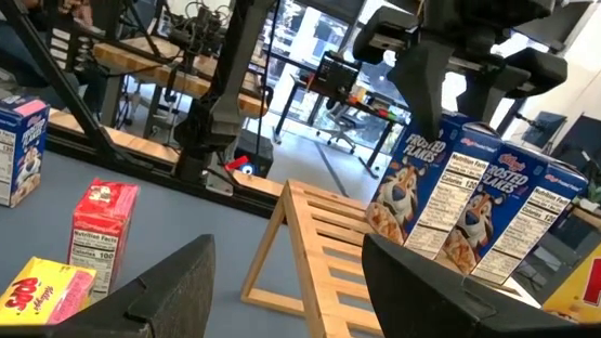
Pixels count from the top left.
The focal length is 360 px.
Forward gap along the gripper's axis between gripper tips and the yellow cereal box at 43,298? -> Moving straight along its axis, the tool tip reaches the level of the yellow cereal box at 43,298 after 7.1 centimetres.
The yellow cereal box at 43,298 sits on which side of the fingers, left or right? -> Horizontally, the yellow cereal box at 43,298 is offset from the gripper to the left.
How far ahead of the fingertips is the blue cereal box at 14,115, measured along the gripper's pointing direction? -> The forward distance from the fingertips along the tool axis to the blue cereal box at 14,115 is 30.0 centimetres.
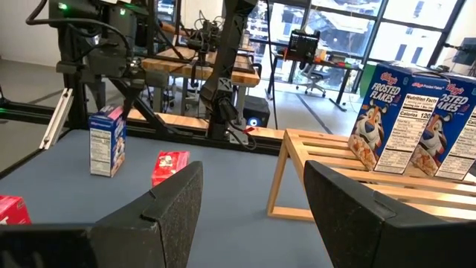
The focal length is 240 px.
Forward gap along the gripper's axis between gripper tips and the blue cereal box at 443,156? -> Moving straight along its axis, the tool tip reaches the level of the blue cereal box at 443,156 after 17.3 centimetres.
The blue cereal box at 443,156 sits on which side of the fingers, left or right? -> Horizontally, the blue cereal box at 443,156 is offset from the gripper to the right.
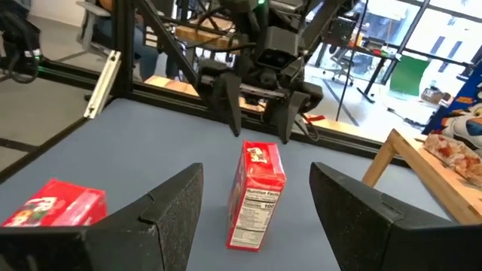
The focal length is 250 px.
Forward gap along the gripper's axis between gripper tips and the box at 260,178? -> Moving straight along its axis, the tool tip reaches the level of the box at 260,178 after 12.2 centimetres.
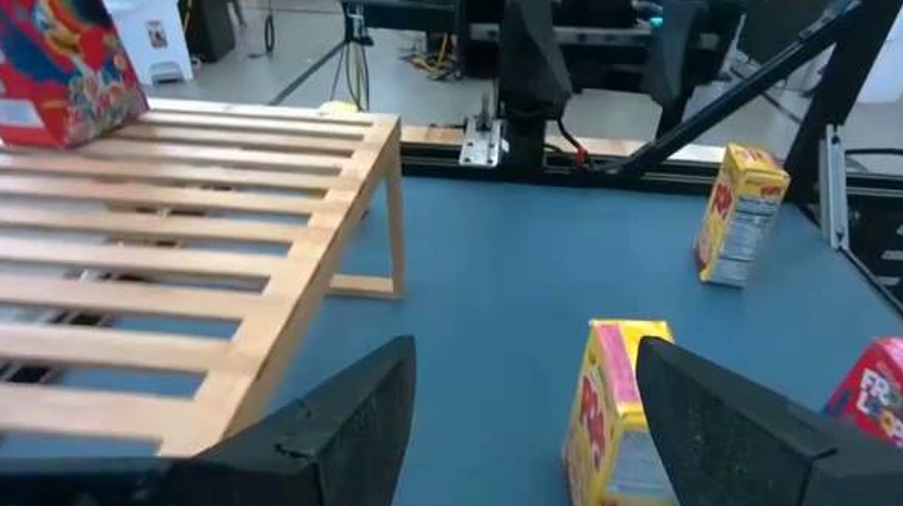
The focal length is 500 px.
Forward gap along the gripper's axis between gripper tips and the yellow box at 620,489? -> Moving straight along its axis, the tool tip reaches the level of the yellow box at 620,489 after 9.6 centimetres.
